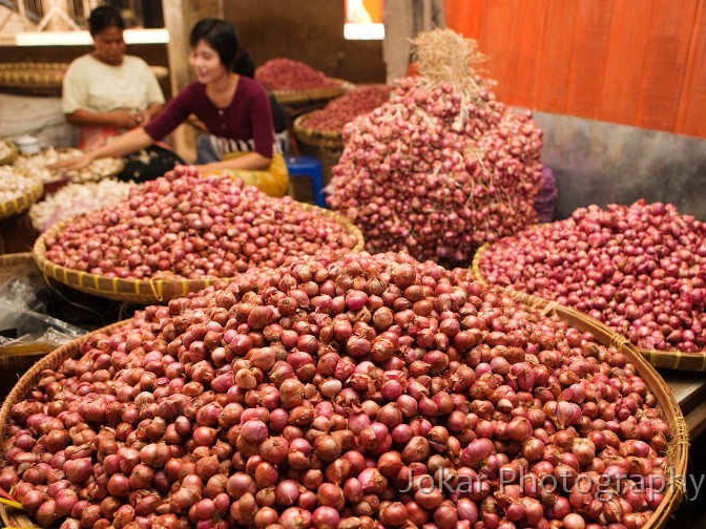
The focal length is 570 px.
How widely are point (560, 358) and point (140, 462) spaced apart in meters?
1.04

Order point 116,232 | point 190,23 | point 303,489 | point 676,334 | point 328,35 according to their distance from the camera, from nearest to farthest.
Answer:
point 303,489 < point 676,334 < point 116,232 < point 190,23 < point 328,35

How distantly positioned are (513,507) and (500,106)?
2253 mm

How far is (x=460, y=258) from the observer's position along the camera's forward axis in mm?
2751

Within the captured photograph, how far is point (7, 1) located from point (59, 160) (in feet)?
8.68

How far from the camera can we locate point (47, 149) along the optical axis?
4343mm

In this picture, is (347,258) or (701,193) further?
(701,193)

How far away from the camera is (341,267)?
1.44 meters

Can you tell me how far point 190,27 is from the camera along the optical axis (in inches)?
236

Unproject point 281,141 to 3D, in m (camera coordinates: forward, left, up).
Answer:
(4.79, 0.60, 1.03)

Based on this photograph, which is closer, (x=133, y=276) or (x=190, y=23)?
(x=133, y=276)

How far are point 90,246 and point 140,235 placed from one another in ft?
0.63

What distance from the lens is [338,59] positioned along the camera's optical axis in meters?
7.37

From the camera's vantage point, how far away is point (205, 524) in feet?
3.50

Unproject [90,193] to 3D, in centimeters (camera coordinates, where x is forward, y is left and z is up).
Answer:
(335, 153, 41)

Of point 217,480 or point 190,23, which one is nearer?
point 217,480

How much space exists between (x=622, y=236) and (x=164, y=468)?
1.86 metres

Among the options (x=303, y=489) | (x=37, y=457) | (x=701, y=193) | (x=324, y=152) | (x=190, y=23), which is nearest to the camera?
(x=303, y=489)

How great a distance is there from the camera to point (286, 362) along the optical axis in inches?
48.3

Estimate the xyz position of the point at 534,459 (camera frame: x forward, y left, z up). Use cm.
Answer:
(121, -38, -41)

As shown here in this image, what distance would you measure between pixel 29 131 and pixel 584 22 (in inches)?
178

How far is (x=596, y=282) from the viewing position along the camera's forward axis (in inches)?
84.8

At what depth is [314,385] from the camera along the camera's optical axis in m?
1.20
